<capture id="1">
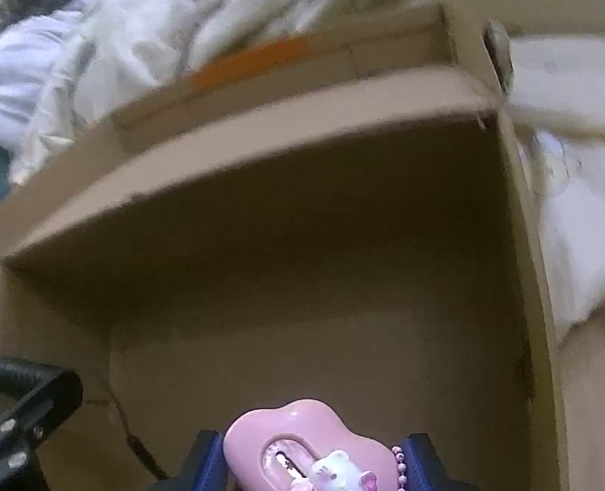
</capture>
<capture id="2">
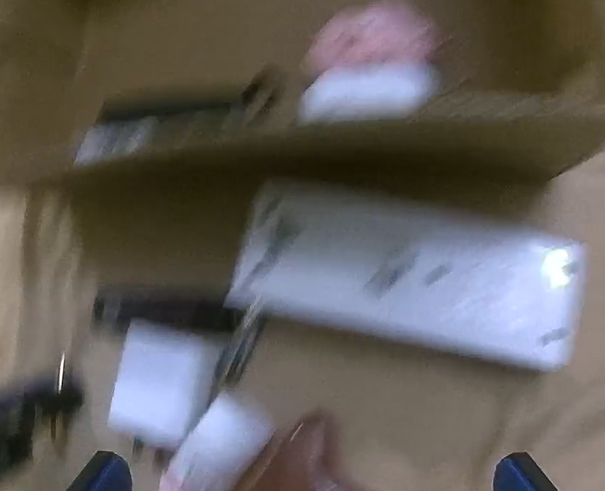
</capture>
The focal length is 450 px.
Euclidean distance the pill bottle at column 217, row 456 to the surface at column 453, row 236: 0.12m
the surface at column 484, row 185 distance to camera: 0.17m
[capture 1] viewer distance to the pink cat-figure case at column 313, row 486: 0.09m
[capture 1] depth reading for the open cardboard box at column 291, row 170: 0.18m
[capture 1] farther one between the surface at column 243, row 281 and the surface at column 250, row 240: The surface at column 243, row 281
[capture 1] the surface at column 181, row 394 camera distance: 0.28m
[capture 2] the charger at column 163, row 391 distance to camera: 0.17m
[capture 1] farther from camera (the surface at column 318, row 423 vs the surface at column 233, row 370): The surface at column 233, row 370
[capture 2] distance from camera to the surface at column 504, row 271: 0.14m
